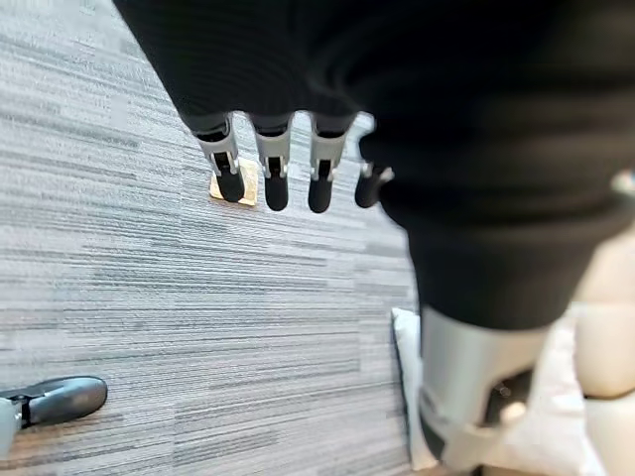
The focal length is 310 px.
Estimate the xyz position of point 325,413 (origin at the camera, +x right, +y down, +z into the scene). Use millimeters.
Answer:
(4, 354, 708)

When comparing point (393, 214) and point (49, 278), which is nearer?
point (393, 214)

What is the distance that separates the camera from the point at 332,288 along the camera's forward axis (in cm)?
76.4

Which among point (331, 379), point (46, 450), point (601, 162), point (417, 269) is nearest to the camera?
point (601, 162)

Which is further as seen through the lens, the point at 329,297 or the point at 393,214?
the point at 329,297

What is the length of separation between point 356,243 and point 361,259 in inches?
1.73

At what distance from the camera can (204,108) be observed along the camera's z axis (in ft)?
0.353

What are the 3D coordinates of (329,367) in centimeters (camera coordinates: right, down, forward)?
(1.3, 25.9, 72.9)

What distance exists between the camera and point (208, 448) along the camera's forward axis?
0.584m

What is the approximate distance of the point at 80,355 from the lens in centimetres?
51.1

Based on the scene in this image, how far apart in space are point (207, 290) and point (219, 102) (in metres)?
0.568

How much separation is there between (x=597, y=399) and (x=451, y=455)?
0.871 meters

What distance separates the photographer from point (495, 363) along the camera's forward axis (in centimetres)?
6.1

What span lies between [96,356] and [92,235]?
0.204 metres

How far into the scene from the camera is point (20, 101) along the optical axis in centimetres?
50.8

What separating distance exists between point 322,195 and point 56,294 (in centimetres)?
54.1

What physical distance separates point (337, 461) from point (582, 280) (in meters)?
0.788

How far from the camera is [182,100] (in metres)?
0.104

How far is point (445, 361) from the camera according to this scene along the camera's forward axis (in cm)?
6.9

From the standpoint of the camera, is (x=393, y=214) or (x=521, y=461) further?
(x=521, y=461)

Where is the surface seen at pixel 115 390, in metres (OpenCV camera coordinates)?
(-0.351, 0.225, 0.528)

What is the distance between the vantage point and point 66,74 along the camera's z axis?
54.4cm

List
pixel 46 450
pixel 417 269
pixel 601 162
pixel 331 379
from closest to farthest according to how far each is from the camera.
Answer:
pixel 601 162 → pixel 417 269 → pixel 46 450 → pixel 331 379
